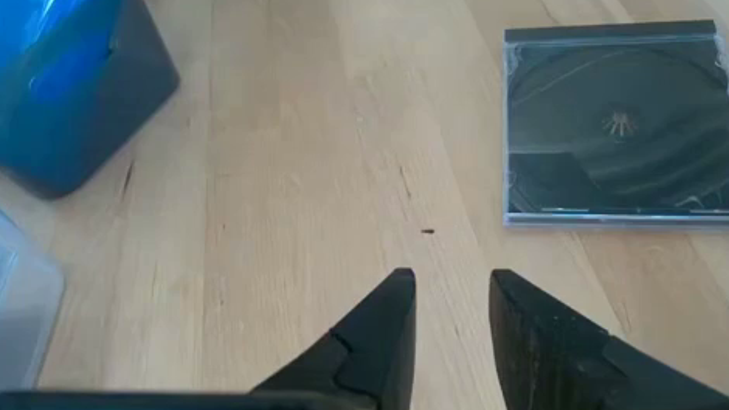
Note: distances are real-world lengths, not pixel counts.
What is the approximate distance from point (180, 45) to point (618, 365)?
387 millimetres

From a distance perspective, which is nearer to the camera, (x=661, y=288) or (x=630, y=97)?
(x=661, y=288)

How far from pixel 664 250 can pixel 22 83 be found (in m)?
0.327

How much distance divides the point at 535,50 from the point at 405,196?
0.128m

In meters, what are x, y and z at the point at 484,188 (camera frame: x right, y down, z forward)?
(0.062, -0.008, 0.257)

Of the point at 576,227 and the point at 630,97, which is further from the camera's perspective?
the point at 630,97

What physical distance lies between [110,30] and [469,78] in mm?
208

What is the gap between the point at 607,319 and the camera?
0.206 m

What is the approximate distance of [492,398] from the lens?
0.198m

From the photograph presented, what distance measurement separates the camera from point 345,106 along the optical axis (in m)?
0.313

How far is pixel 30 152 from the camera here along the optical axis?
0.946 feet

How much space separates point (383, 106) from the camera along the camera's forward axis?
1.006 ft

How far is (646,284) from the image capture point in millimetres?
210

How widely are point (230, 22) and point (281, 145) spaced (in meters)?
0.141

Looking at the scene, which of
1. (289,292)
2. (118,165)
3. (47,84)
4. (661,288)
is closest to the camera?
(661,288)

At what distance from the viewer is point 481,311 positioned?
22.0 cm

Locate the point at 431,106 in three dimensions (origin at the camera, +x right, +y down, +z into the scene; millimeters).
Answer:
(40, -58, 299)

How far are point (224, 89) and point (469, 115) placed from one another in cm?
16.5

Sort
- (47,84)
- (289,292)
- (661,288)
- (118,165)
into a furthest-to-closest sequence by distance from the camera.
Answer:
(118,165)
(47,84)
(289,292)
(661,288)

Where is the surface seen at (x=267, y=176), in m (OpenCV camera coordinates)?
(-0.054, -0.016, 0.293)

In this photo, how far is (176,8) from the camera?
41.4 cm

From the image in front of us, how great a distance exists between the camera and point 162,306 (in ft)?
0.842
